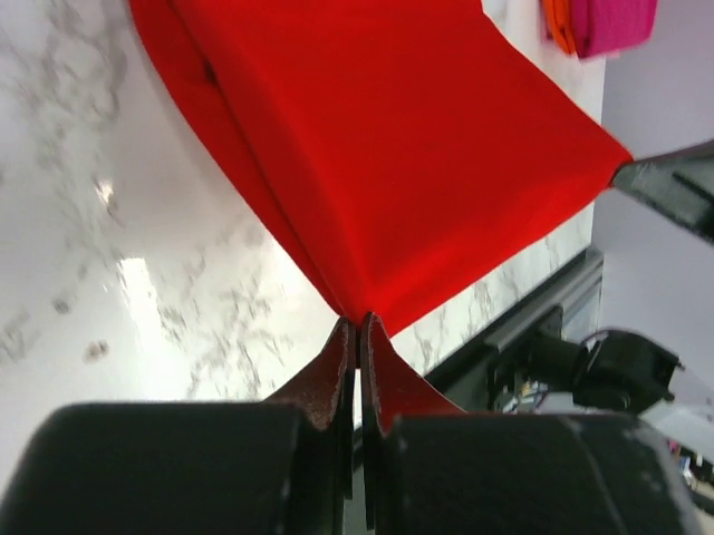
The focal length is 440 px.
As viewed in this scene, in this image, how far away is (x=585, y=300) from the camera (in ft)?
2.352

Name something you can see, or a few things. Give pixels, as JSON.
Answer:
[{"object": "red cloth", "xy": [379, 146]}]

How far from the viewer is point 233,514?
0.096 ft

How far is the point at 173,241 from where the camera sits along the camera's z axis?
209mm

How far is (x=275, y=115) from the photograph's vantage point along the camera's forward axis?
195mm

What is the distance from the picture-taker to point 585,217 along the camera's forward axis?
2.149ft

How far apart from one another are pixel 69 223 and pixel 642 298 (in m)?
0.819

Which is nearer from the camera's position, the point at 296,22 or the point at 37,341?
the point at 37,341

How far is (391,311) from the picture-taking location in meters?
0.158

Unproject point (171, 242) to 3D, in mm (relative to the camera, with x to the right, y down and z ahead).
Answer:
(-92, -13, 209)

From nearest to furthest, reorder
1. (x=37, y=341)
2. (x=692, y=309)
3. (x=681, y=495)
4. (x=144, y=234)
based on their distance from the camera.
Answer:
(x=681, y=495) → (x=37, y=341) → (x=144, y=234) → (x=692, y=309)

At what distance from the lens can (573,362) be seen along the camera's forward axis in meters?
0.495

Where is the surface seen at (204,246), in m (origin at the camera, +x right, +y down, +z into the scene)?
(-0.080, -0.011, 0.221)

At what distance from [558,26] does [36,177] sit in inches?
18.09

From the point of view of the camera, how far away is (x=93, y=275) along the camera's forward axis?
18.6 centimetres

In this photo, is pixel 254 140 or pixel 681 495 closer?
pixel 681 495

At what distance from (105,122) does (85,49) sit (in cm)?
2.7

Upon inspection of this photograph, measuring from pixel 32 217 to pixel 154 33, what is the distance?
90 mm
